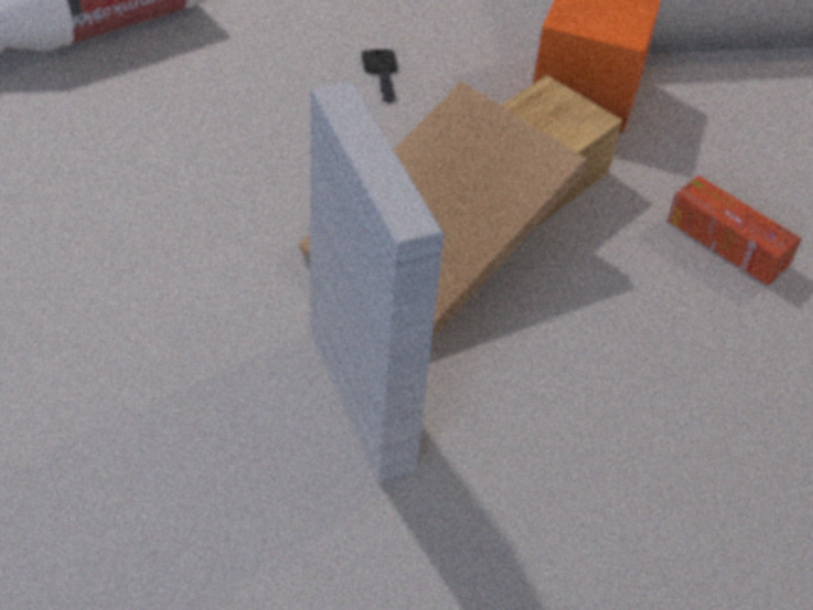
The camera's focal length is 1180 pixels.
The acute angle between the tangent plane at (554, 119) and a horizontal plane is 0 deg.
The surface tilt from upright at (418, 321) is 0 deg.
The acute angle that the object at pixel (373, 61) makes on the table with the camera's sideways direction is 80 deg.
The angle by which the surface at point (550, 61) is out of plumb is 0 deg.
